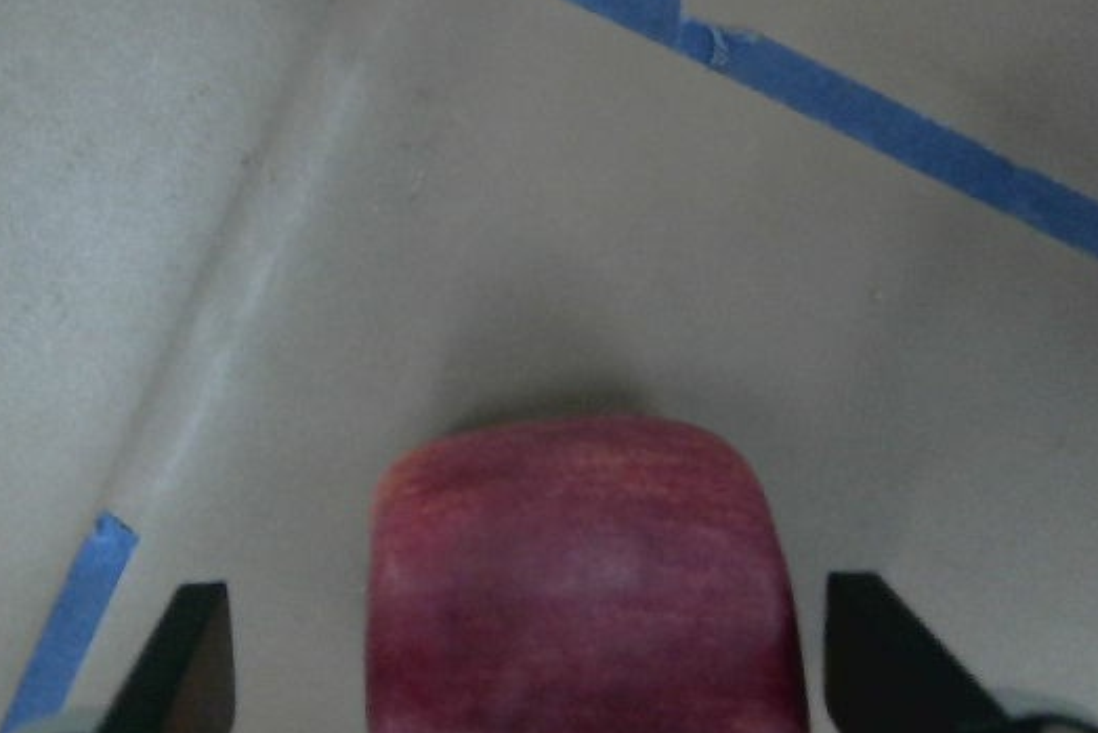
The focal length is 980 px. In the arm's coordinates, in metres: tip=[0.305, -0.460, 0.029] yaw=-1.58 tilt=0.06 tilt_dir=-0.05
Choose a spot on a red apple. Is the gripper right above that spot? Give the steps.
Red apple: at (582, 584)
Going straight down, the gripper lands at: (521, 599)
Error right in the image ≈ 0.008 m
Error up in the image ≈ 0.012 m
Image right, in the arm's axes = (cos(yaw), sin(yaw)) = (cos(-1.58), sin(-1.58)) = (-0.009, -1.000)
Image up, in the arm's axes = (-sin(yaw), cos(yaw)) = (1.000, -0.009)
Move = error right * image right + error up * image up = 0.008 * (-0.009, -1.000) + 0.012 * (1.000, -0.009) = (0.012, -0.008) m
New position = tip + move = (0.305, -0.460) + (0.012, -0.008) = (0.317, -0.468) m
Distance to move = sqrt(0.012^2 + (-0.008)^2) = 0.014 m
Lined up (within 0.02 m)? 0.014 < 0.02, so yes
